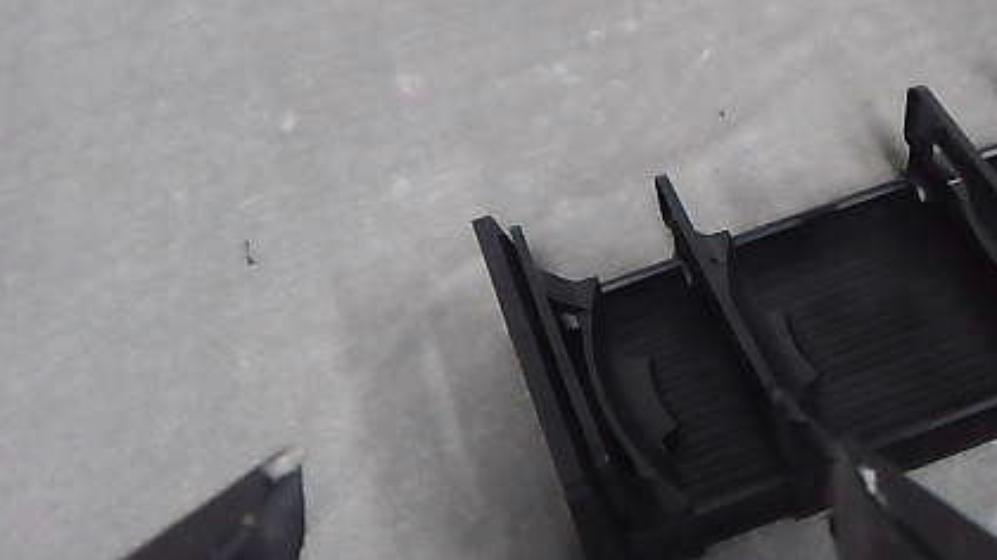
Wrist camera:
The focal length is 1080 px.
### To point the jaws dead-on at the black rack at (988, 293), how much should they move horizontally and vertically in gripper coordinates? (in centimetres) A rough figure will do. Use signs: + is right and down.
[17, 11]

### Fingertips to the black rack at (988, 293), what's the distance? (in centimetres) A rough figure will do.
35

